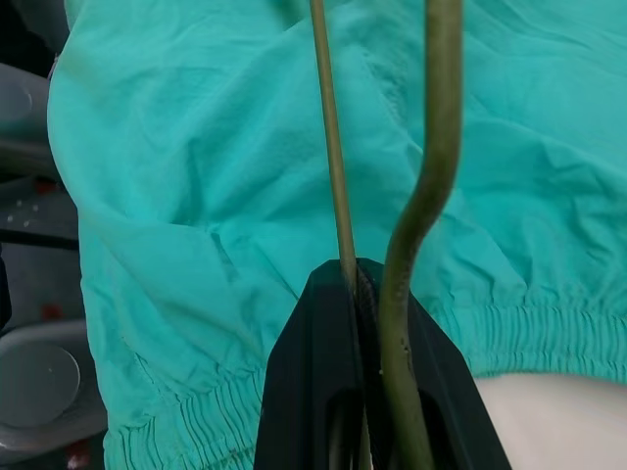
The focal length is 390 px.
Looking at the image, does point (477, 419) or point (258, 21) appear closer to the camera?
point (477, 419)

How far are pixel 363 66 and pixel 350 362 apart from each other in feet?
0.394

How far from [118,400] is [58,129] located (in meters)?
0.117

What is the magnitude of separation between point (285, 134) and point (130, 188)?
64 mm

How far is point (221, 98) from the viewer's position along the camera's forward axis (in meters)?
0.154

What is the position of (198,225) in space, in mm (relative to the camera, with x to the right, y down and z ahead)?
(-41, -3, 145)

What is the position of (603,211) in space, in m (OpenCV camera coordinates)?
(0.120, -0.009, 0.155)

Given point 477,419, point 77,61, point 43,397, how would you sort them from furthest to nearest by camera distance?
point 43,397 → point 77,61 → point 477,419

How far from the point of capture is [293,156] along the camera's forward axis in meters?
0.142

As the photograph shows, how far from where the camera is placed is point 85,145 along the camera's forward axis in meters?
0.162

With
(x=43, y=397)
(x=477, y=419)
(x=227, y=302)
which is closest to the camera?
(x=477, y=419)

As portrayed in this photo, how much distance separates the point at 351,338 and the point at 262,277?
0.072m

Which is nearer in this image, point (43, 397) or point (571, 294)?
point (571, 294)

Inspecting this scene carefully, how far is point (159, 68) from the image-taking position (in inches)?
6.55

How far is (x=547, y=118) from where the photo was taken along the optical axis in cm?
18.0

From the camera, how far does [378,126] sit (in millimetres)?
135

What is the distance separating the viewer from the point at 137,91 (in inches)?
6.52

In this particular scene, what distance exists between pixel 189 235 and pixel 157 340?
0.040 m

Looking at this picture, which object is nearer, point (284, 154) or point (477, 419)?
point (477, 419)

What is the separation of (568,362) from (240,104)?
0.525ft

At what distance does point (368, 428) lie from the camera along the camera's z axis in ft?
0.223

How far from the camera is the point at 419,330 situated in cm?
6.8

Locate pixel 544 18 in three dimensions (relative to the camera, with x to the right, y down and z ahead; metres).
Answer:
(0.124, -0.114, 0.201)
